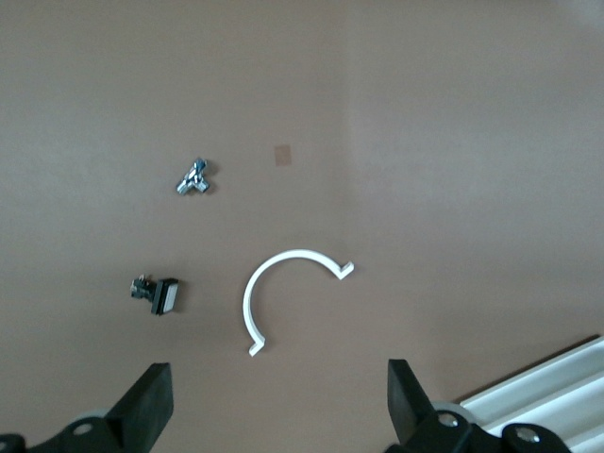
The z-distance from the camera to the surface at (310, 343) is 54.8 cm.
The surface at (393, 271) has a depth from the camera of 54.4 cm.
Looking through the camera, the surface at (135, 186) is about 53.7 cm away.
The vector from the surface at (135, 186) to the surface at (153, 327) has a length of 21.3 cm.
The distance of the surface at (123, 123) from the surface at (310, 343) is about 42.8 cm.
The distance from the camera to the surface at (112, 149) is 53.5 cm.
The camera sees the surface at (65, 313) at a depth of 54.4 cm.
